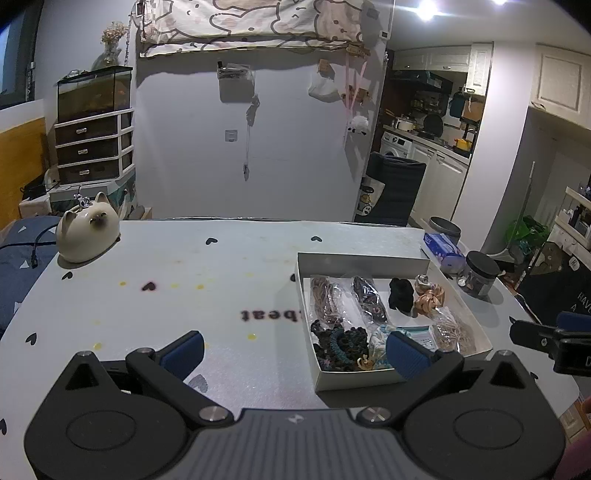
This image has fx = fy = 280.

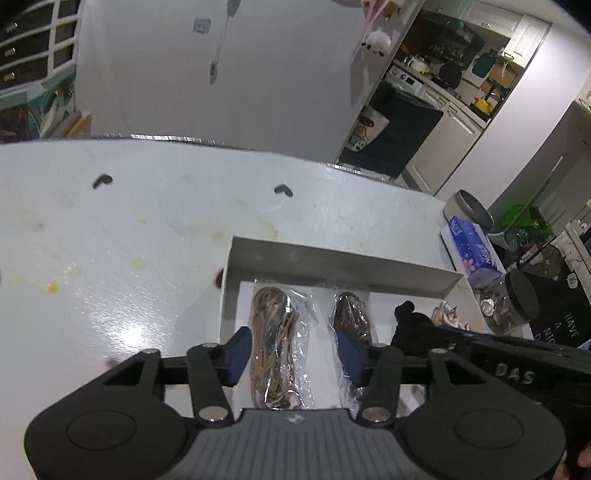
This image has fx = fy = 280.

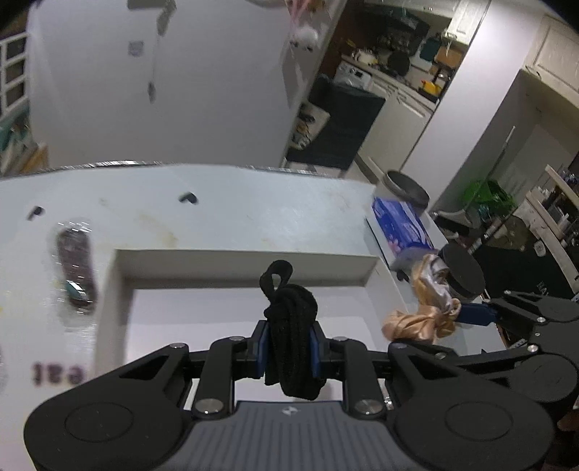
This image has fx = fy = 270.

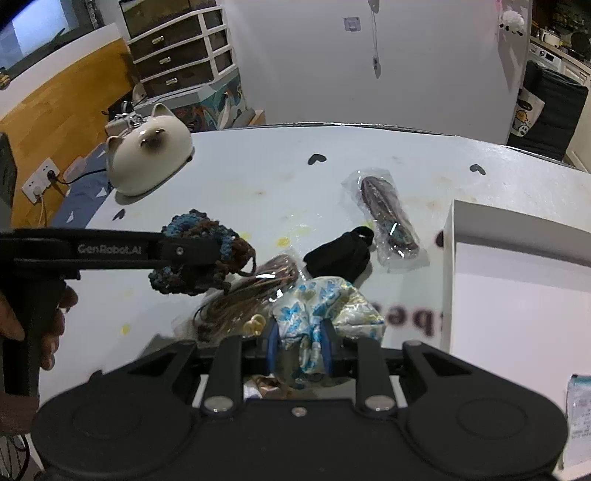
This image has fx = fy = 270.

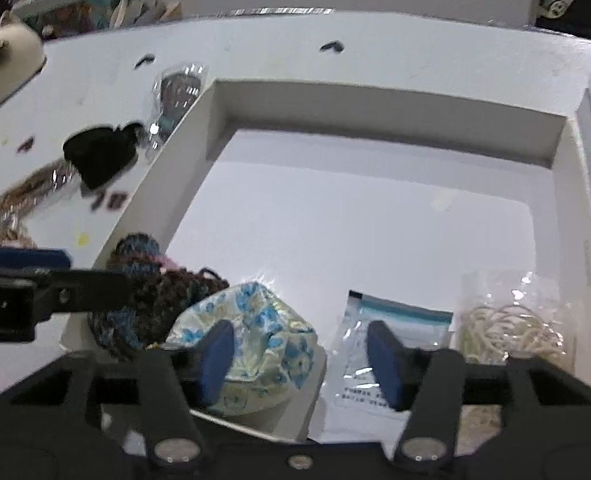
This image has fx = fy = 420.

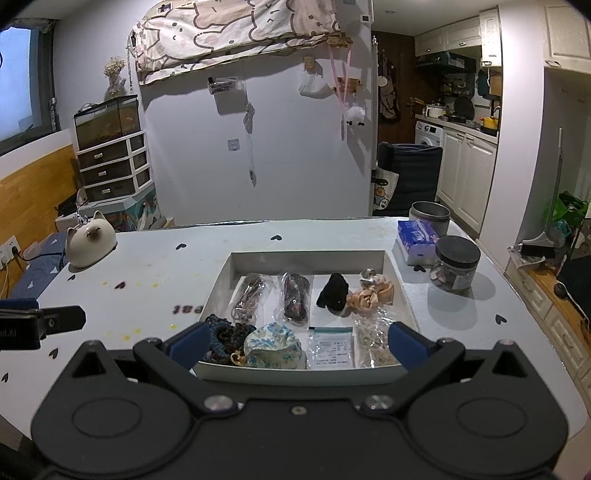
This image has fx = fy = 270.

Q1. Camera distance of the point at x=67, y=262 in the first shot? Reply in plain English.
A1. 19.0 in or so.

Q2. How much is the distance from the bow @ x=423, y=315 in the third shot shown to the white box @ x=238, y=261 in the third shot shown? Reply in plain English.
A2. Approximately 7.6 in.

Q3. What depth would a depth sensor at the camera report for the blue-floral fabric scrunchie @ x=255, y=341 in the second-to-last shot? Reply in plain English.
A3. Looks like 8.5 in.

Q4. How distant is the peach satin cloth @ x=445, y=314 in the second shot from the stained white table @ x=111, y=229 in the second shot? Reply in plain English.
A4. Estimated: 16.3 in.

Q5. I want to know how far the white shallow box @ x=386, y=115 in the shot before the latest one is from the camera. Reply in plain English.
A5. It's roughly 13.6 in from the lens.

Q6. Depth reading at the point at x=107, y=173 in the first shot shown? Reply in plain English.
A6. It's 35.1 in away.

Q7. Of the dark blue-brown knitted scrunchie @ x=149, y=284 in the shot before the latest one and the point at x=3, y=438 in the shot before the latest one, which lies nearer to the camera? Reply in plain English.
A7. Should be the point at x=3, y=438 in the shot before the latest one.

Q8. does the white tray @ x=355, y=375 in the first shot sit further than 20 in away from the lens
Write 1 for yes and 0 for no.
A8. 0

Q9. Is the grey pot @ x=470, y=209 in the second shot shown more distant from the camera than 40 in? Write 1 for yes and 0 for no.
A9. 0

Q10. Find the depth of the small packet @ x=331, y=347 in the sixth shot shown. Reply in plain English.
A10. Close to 15.5 in.

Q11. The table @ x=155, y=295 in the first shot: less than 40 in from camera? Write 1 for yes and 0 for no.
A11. 1

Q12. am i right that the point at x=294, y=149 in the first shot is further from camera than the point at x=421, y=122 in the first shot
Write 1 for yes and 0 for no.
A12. 0

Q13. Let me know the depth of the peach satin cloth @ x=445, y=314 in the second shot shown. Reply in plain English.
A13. 12.3 in.

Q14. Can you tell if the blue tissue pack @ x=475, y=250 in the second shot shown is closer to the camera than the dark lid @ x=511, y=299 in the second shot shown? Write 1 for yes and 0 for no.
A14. 0

